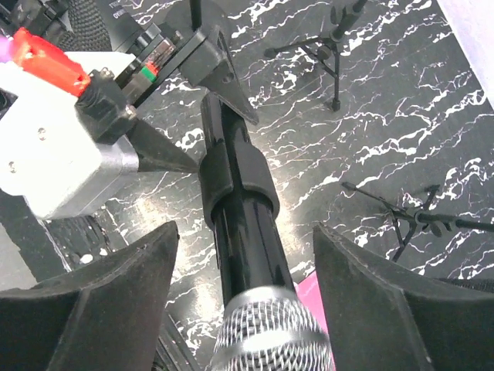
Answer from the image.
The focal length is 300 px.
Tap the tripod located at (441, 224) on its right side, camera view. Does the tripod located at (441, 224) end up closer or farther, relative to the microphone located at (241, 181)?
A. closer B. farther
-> A. closer
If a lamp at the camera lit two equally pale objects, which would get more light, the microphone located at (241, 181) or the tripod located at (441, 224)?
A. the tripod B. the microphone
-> B. the microphone
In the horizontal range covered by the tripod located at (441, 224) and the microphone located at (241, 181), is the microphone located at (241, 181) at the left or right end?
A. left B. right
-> A. left
